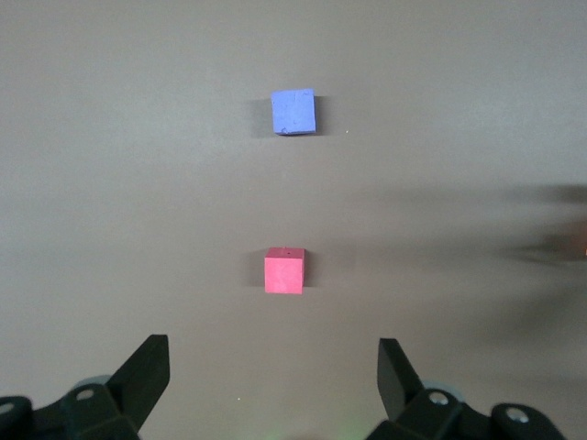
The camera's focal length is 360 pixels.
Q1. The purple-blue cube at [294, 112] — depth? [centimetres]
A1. Maybe 50.9 centimetres.

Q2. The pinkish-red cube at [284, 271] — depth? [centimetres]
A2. Maybe 56.1 centimetres.

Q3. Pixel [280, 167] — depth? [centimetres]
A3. Maybe 58.6 centimetres.

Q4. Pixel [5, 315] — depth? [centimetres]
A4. Maybe 67.0 centimetres.

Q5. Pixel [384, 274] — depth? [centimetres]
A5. Maybe 61.2 centimetres.

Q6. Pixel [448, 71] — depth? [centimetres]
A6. Maybe 54.3 centimetres.

